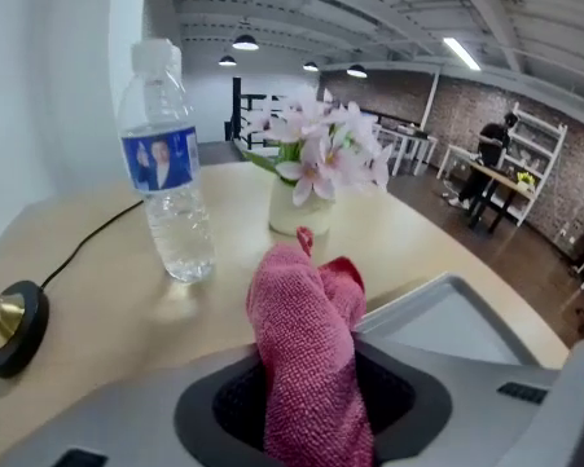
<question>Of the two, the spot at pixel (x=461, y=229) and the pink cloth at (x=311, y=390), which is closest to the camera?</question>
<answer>the pink cloth at (x=311, y=390)</answer>
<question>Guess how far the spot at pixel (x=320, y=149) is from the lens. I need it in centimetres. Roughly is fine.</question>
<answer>about 18 centimetres</answer>
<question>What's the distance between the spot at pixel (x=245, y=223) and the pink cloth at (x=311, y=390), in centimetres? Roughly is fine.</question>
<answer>about 28 centimetres</answer>
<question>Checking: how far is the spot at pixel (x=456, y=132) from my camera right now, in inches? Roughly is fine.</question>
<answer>about 129 inches</answer>
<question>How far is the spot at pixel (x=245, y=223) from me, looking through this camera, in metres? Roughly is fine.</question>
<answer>about 0.32 metres</answer>
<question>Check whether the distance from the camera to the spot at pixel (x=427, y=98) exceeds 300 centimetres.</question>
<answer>yes</answer>
